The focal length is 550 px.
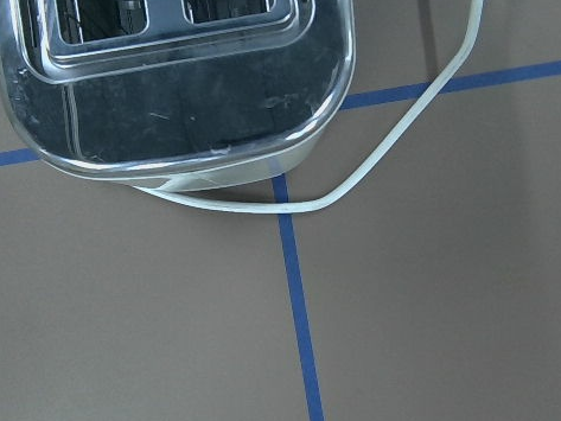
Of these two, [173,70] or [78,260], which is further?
[78,260]

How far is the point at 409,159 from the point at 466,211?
0.056m

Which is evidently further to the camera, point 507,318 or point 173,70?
point 507,318

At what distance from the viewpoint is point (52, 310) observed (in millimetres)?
410

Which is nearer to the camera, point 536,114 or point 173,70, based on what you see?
point 173,70

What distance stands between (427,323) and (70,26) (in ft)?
1.018

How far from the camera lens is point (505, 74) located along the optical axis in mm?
411

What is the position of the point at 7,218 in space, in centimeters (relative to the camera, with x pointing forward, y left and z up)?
(41.0, 20.9, -0.6)

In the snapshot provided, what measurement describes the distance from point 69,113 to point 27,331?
0.251m

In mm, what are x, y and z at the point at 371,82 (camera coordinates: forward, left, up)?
(411, -67, 95)

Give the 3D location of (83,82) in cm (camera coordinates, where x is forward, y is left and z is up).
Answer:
(22.3, 8.2, 5.3)

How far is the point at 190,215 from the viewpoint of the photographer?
1.346 ft

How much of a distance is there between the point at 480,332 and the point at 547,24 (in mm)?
230

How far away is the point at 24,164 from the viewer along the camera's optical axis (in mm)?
410

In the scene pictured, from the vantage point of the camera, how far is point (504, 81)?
0.411 m

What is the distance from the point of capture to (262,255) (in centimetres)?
41.0

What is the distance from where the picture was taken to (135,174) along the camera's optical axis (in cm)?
23.2

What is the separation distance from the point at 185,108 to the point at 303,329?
23.3 centimetres

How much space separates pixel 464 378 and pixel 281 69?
29.0 cm

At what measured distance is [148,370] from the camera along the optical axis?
0.410m

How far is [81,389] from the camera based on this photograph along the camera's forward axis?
409 mm
